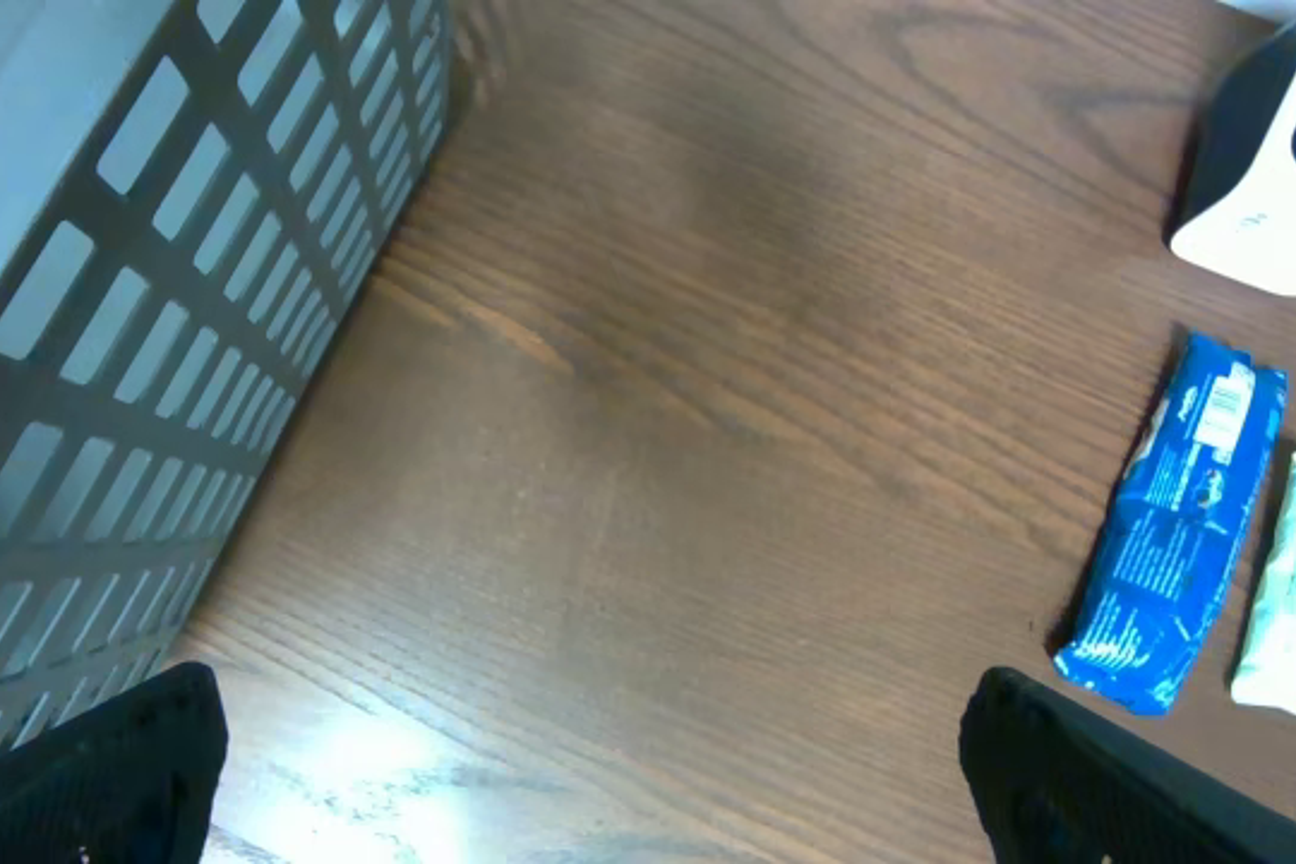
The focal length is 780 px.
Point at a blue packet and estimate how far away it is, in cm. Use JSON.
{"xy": [1177, 524], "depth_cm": 37.5}
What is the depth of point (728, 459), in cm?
38.2
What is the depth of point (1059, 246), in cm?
41.8
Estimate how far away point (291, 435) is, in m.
0.363
